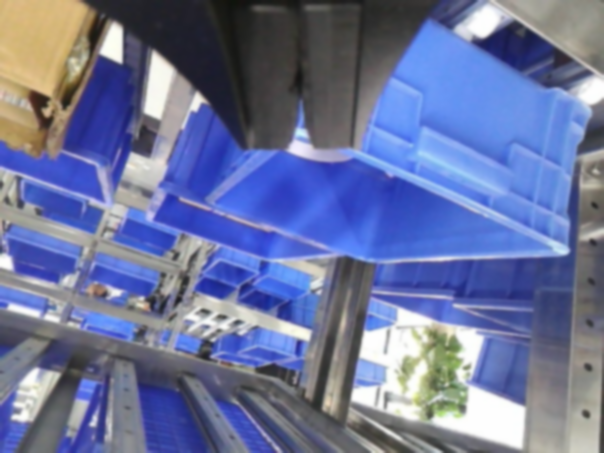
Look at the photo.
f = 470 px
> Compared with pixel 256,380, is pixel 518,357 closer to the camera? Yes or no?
No
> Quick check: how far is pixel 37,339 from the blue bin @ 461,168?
They're about 92.7 centimetres apart.
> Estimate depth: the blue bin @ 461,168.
The blue bin @ 461,168 sits about 41.0 centimetres away.
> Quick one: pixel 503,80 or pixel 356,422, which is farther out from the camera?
That's pixel 356,422.
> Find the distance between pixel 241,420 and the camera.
Close to 93.3 centimetres.
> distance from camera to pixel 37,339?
97.3 centimetres from the camera.
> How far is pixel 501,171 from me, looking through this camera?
It's roughly 42.7 centimetres from the lens.
